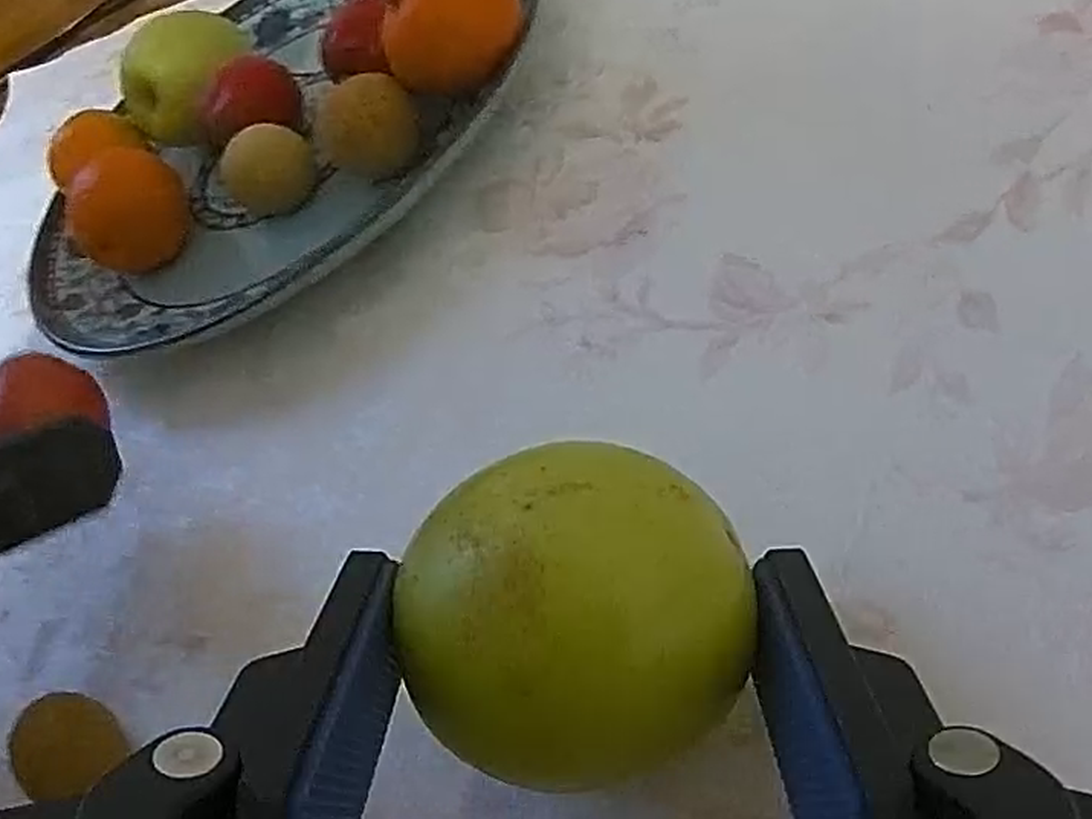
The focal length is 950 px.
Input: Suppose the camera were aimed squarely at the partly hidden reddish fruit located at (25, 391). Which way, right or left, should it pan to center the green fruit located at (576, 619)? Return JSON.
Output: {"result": "right"}
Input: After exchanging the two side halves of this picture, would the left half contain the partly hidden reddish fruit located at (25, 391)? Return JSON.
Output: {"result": "no"}
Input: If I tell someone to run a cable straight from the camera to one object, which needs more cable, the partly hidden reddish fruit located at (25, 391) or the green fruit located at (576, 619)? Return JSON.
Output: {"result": "the partly hidden reddish fruit"}
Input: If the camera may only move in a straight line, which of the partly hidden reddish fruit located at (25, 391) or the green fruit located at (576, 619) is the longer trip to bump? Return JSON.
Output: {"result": "the partly hidden reddish fruit"}
